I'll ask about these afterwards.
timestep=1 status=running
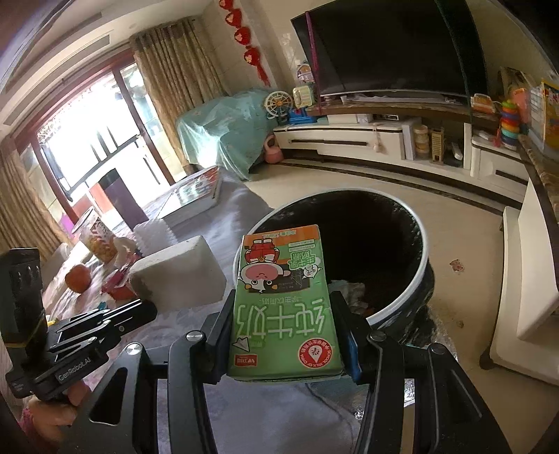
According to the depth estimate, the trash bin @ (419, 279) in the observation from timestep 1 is 5 inches from the camera.
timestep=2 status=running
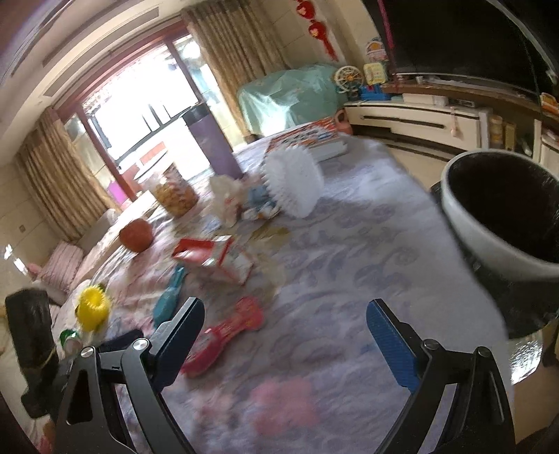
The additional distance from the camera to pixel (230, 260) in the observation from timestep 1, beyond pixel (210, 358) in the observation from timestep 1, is 7 inches.
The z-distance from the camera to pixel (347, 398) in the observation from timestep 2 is 4 inches.
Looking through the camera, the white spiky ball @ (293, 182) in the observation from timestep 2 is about 9 inches away.
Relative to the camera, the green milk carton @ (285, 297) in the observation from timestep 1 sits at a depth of 4 inches.
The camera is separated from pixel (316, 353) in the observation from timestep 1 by 3 inches.
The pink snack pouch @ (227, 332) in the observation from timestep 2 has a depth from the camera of 6 inches.
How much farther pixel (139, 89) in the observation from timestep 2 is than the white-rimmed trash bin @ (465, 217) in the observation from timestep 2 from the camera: 71 inches.
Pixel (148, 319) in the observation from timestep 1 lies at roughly 5 inches from the camera.
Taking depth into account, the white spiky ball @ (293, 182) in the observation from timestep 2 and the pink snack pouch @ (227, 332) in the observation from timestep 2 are 6 inches apart.
